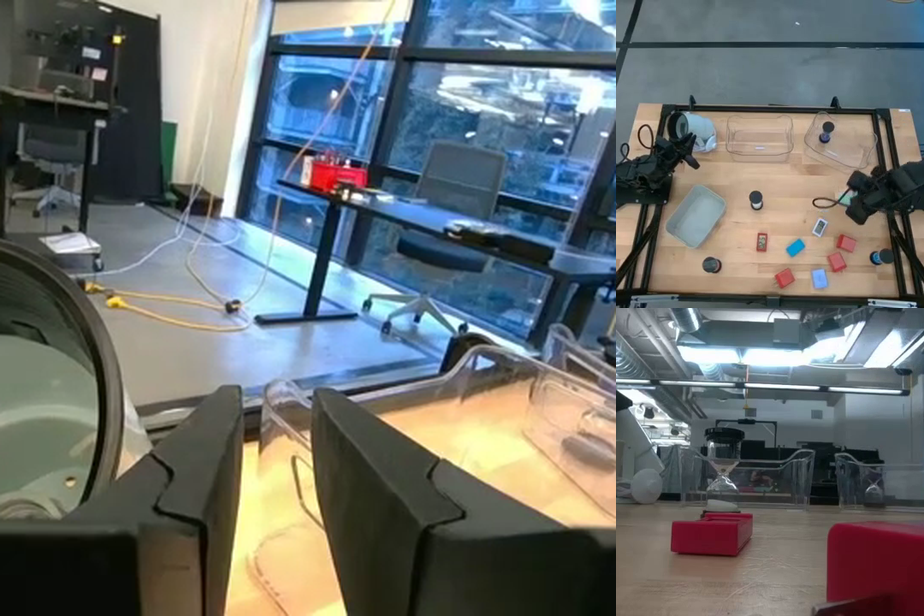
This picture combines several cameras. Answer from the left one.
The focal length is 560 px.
<question>Is the separation between pixel <1, 284> and the camera under 0.6 feet? Answer yes or no.</question>
<answer>yes</answer>
<question>Based on this photo, what's the distance between pixel <389, 277> and pixel <206, 428>? No need to be exact.</question>
<answer>They're about 14 feet apart.</answer>
<question>What's the z-distance of pixel <480, 60> from the camera? No need to be exact.</question>
<answer>Around 13 feet.</answer>
<question>Let me check the distance from pixel <348, 257> to pixel <384, 110>. No need to be exact.</question>
<answer>I'd say 4 feet.</answer>
<question>what is distance of pixel <348, 257> to the camera
No need to be exact.</question>
<answer>Around 15 feet.</answer>
<question>closest to cam between pixel <37, 457> and pixel <384, 110>?</question>
<answer>Pixel <37, 457>, by the look of it.</answer>
<question>Judging from the image, how far is pixel <480, 60> from pixel <37, 457>? No need to be exact.</question>
<answer>The distance is about 14 feet.</answer>
<question>which is nearer, pixel <206, 428> or pixel <389, 277></question>
<answer>That would be pixel <206, 428>.</answer>
